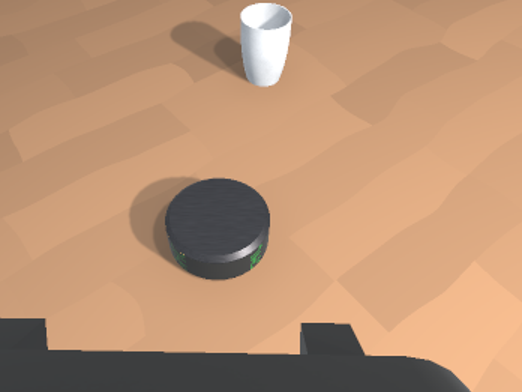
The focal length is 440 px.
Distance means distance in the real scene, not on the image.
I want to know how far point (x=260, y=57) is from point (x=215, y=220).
~0.213 m
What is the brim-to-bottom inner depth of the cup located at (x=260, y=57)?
~0.071 m
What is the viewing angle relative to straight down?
~39 degrees
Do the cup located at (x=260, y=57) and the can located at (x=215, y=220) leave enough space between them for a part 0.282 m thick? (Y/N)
N
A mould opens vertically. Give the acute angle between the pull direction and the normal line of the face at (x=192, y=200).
~0 degrees
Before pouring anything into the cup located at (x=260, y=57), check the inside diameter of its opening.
~0.051 m
